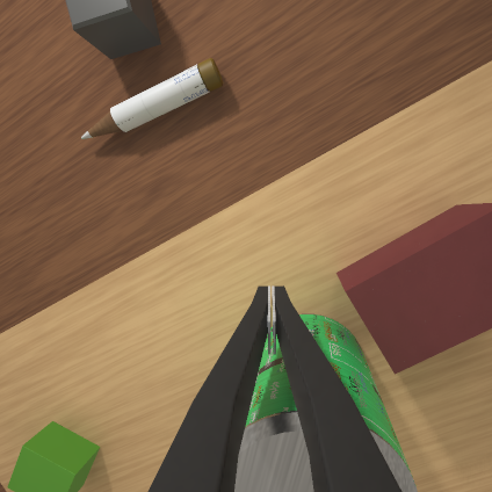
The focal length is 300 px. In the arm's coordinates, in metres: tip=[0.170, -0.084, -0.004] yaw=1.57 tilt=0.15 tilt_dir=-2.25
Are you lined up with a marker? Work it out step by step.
Marker: pixel (159, 99)
Where the gripper would land: (279, 278)
Error right in the image ≈ -0.069 m
Error up in the image ≈ 0.110 m
Image right, in the arm's axes = (cos(yaw), sin(yaw)) = (cos(1.57), sin(1.57)) = (0.001, 1.000)
Image up, in the arm's axes = (-sin(yaw), cos(yaw)) = (-1.000, 0.001)
Move = error right × image right + error up × image up = -0.069 × (0.001, 1.000) + 0.110 × (-1.000, 0.001) = (-0.110, -0.069) m
Target = tip + move = (0.170, -0.084) + (-0.110, -0.069) = (0.060, -0.153) m
Length of the move = √((-0.110)² + (-0.069)²) = 0.130 m
Lined up (within 0.02 m)? 0.130 ≥ 0.02, so no
